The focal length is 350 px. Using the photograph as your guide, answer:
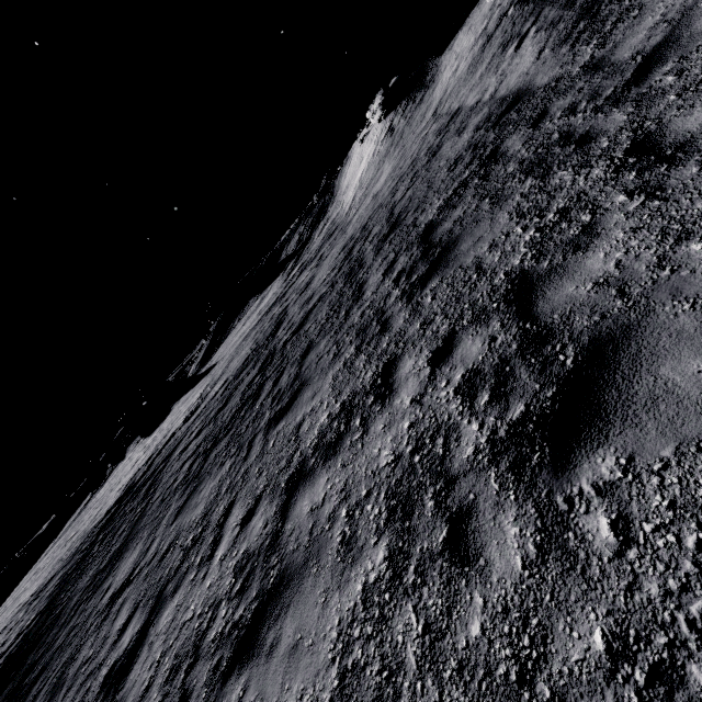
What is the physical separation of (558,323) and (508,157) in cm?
518

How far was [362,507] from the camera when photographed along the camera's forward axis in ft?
12.7

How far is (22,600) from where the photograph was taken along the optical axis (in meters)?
18.3

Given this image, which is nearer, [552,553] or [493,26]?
[552,553]

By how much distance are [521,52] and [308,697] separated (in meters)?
14.8

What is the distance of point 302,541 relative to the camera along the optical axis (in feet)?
14.1

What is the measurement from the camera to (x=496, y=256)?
506 centimetres

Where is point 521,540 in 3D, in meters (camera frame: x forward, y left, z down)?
(2.43, -1.18, 1.31)

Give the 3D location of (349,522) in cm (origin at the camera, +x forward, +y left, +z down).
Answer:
(387, 2, 189)

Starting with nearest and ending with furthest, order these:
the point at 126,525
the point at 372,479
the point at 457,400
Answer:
the point at 457,400 < the point at 372,479 < the point at 126,525

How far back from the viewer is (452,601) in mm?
2520

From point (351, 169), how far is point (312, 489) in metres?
29.3

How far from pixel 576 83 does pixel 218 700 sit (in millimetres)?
10870

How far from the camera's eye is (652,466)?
2.14 meters

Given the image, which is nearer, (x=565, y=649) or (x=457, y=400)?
(x=565, y=649)

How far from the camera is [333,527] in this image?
4.02 metres

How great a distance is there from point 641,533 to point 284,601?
3.49m

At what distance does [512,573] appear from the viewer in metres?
2.34

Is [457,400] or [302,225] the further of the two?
[302,225]

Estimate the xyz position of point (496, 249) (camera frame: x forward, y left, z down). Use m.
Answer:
(5.18, -2.14, -1.50)

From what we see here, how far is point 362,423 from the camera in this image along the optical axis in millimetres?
4941

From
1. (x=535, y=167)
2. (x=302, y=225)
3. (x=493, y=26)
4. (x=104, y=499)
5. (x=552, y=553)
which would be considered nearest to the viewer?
(x=552, y=553)

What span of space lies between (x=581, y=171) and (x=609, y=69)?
9.89ft
